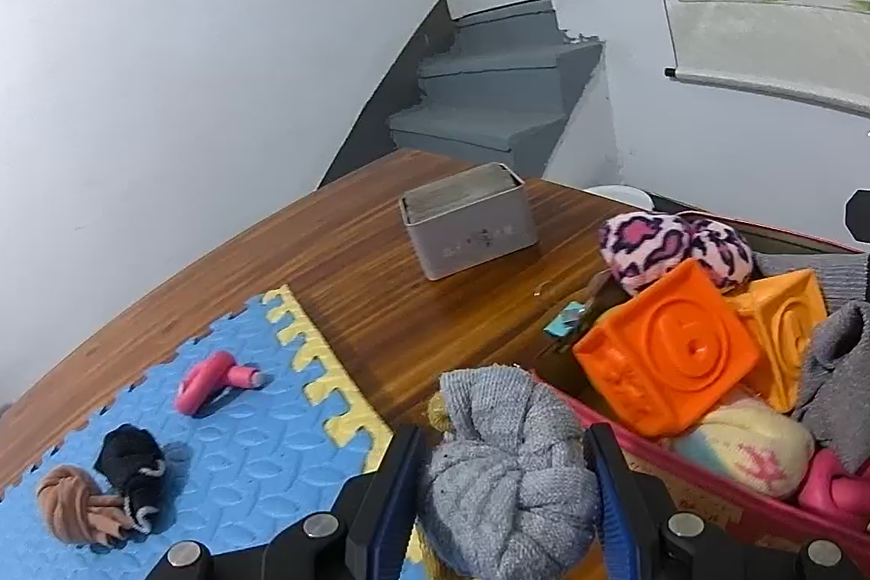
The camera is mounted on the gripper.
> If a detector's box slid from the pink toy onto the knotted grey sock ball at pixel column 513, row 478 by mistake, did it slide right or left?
right
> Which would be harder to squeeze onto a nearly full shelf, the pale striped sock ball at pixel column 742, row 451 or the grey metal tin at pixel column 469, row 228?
the grey metal tin
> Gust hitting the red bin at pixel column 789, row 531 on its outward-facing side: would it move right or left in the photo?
left
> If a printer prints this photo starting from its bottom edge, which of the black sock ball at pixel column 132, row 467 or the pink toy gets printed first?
the black sock ball
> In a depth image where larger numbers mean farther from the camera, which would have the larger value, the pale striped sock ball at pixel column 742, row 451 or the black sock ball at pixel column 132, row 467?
the black sock ball
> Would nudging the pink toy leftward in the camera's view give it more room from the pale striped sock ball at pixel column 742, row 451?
yes
